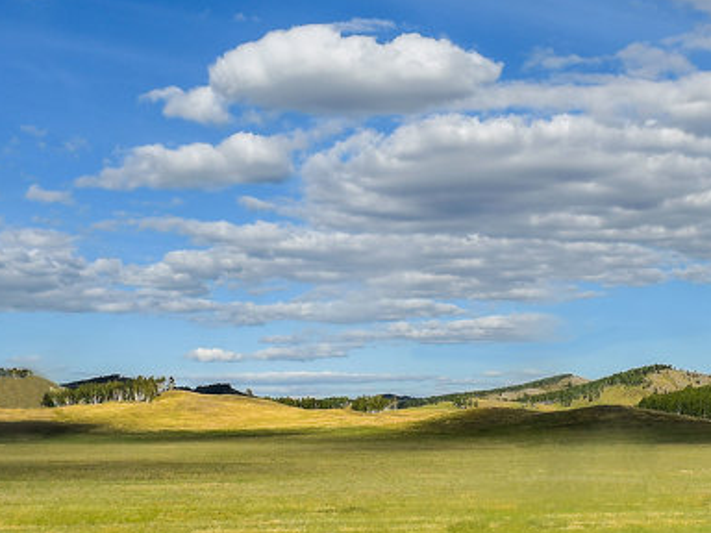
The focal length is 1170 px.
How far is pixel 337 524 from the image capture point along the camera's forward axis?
41604 mm

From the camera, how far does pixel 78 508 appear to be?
164 ft

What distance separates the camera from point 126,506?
5126 cm

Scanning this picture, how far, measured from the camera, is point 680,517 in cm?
4167

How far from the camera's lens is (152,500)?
2149 inches

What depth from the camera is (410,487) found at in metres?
61.1

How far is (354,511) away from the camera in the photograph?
46777 millimetres

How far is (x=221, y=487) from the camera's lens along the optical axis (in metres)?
63.0

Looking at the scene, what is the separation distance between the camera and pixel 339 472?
7785cm

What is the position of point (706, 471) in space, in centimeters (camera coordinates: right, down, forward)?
(2222, 1287, 7270)
